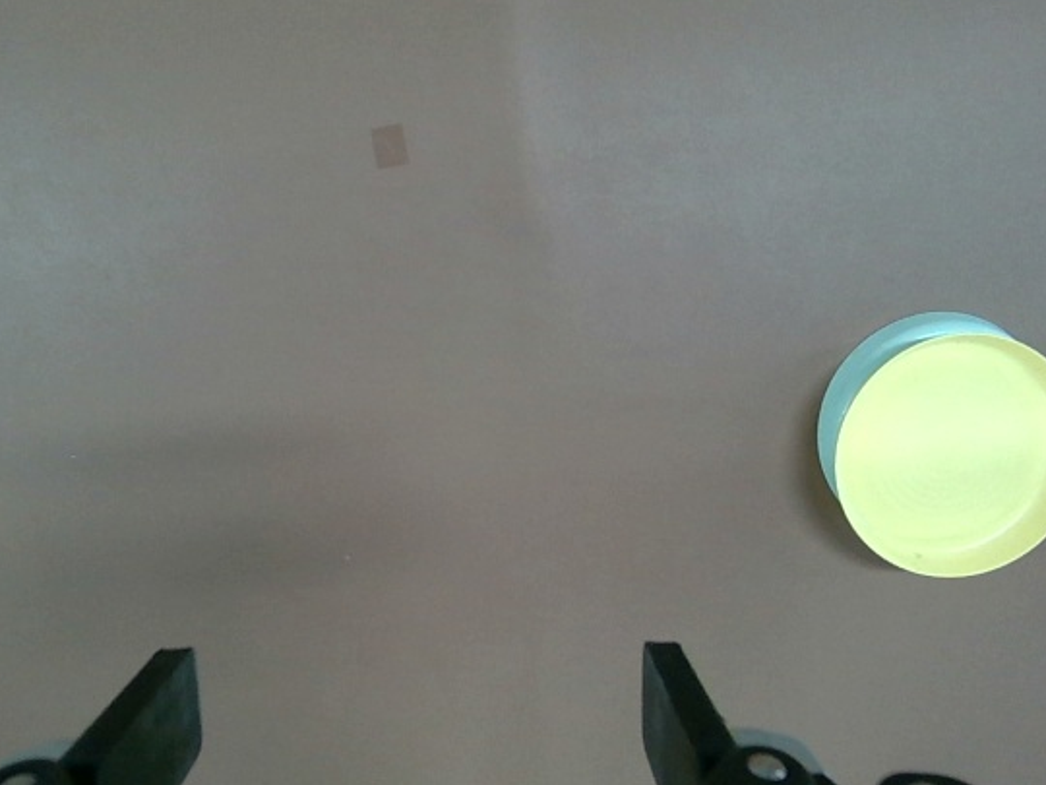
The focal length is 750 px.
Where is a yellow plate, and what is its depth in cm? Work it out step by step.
Position in the image: (961, 439)
Endpoints: (959, 336), (959, 574)
Apparent span = 574 - 336 = 238 px
Real span: about 18.1 cm
Distance = focal length * real span / apparent span = 750 * 18.1 / 238 = 57.0 cm
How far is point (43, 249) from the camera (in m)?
0.56
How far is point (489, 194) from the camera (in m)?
0.56
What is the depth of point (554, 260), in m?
0.57
